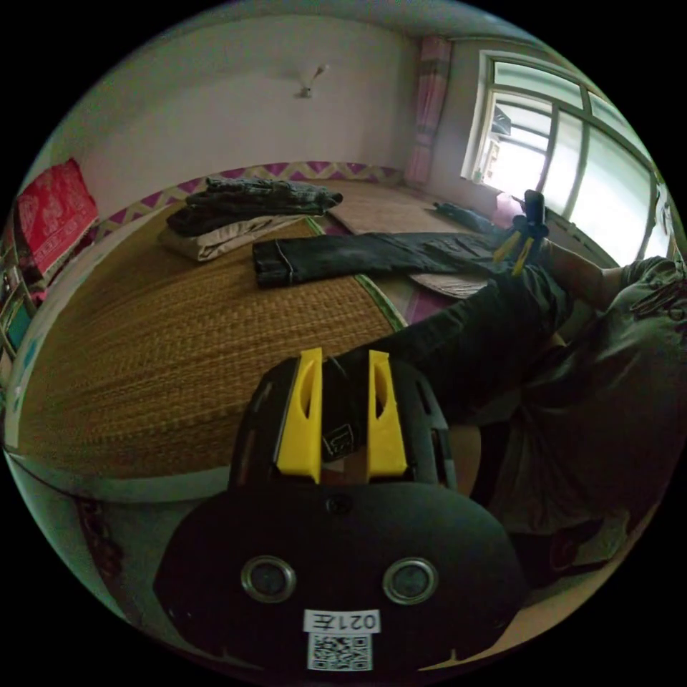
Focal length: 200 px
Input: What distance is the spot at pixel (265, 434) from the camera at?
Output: It's about 7.0 cm away.
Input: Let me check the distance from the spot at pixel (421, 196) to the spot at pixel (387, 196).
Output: Looks like 61.3 cm.
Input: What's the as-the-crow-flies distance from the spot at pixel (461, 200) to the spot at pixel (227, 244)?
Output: About 235.9 cm.
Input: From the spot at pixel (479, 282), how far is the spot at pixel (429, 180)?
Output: Straight line: 233.6 cm.
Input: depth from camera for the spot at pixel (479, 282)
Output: 46.1 cm or so.
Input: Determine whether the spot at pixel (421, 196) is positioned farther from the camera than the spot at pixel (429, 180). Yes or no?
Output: no
